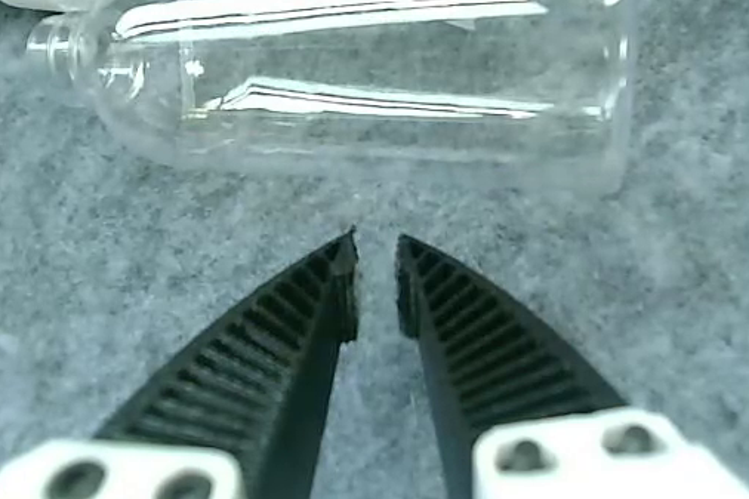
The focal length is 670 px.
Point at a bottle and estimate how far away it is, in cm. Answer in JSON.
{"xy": [462, 54], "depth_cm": 13.1}
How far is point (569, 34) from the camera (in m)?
0.13
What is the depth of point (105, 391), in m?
0.15
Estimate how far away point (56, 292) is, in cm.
15.3
